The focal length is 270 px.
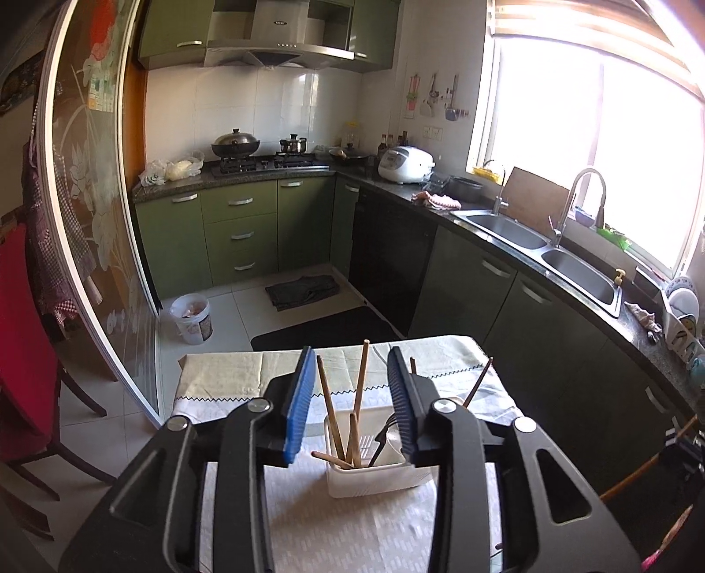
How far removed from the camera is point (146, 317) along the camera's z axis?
1.163 m

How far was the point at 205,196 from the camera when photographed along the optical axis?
1.293 metres

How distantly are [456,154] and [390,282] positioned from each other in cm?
91.6

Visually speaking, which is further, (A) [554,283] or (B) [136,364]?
(B) [136,364]

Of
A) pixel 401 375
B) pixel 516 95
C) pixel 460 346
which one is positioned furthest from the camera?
pixel 516 95

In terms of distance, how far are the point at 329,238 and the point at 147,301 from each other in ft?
4.260

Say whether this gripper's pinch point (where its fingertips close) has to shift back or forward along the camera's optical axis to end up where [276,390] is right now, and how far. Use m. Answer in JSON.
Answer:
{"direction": "back", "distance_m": 0.043}

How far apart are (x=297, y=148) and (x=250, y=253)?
0.778 meters

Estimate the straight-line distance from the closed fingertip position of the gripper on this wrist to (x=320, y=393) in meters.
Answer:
0.319

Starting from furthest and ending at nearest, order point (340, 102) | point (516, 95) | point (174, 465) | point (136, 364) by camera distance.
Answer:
point (340, 102) > point (516, 95) > point (136, 364) > point (174, 465)

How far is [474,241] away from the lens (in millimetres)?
921

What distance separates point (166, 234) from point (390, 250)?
1.263 metres

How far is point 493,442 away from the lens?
2.56 inches

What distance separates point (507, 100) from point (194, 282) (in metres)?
2.259

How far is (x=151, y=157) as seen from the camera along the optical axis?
4.394ft

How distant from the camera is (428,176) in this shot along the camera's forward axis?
4.820 feet

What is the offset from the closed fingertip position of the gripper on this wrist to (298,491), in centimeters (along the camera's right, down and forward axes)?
(-6.7, 22.9, 14.7)

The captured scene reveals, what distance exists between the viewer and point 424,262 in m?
1.186

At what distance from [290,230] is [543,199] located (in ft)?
4.942

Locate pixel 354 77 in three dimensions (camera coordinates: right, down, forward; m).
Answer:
(0.035, -1.779, 1.776)

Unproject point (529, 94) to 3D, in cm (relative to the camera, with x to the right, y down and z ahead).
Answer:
(101.7, -110.8, 97.8)

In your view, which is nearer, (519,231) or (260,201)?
(519,231)

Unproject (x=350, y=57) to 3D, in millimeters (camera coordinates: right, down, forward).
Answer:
(1, -1452, 1244)

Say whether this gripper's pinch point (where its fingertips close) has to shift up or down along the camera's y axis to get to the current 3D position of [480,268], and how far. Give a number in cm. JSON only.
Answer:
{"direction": "up", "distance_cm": 11.2}

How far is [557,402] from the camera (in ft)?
2.279

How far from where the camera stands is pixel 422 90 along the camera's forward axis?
1457 mm
